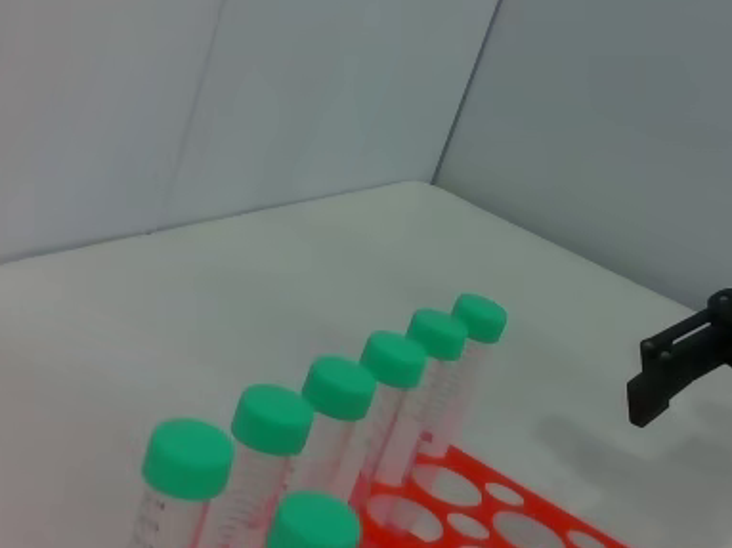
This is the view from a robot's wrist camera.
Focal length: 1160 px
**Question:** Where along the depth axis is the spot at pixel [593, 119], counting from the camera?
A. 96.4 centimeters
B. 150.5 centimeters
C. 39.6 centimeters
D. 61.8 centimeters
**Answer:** A

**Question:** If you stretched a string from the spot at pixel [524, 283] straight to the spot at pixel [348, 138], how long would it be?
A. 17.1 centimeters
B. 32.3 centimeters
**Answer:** A

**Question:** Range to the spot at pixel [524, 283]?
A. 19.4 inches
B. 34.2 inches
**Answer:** B

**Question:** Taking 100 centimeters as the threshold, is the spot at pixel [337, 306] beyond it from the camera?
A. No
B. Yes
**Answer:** A

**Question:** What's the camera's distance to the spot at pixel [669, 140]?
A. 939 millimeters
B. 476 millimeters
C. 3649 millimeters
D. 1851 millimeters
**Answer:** A

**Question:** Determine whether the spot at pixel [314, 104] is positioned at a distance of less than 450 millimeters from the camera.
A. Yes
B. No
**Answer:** B

